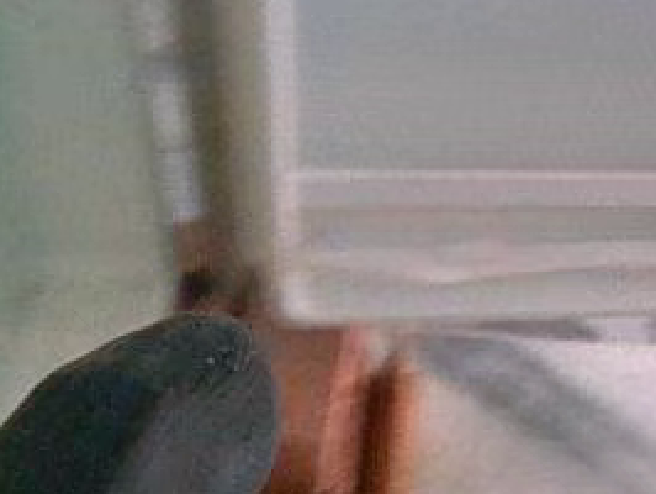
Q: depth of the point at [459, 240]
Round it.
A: around 60 cm
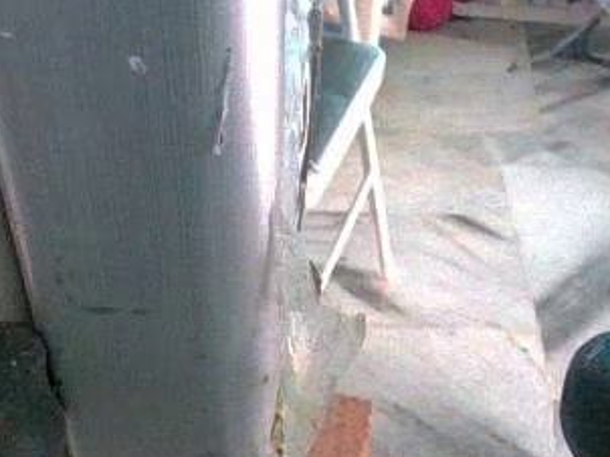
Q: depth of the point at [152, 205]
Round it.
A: around 8 cm
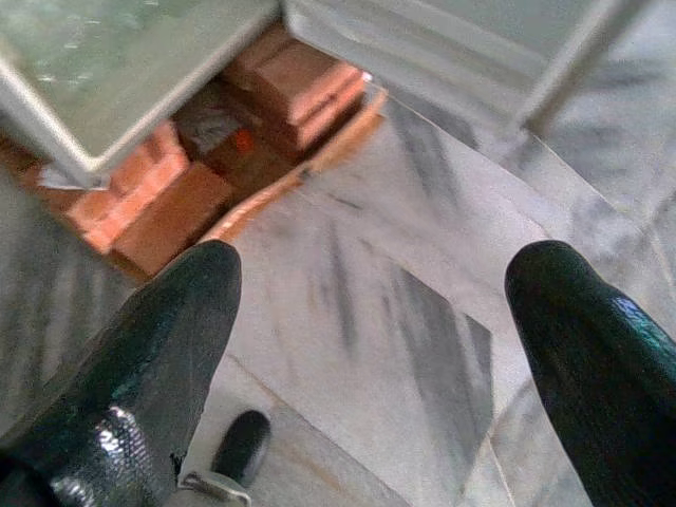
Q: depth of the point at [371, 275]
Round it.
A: around 78 cm
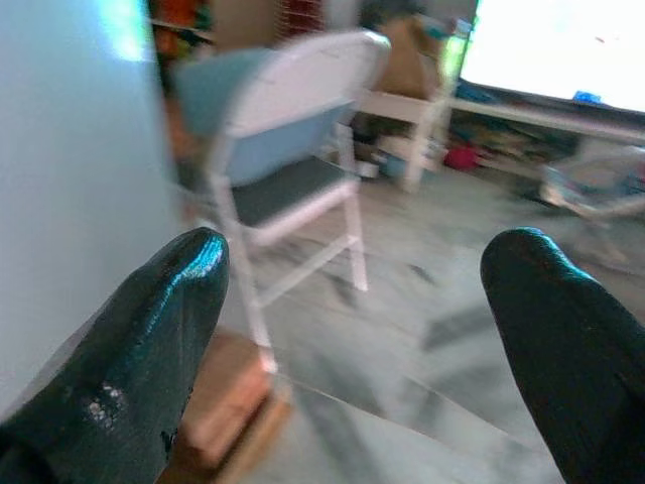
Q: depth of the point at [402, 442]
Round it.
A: around 87 cm
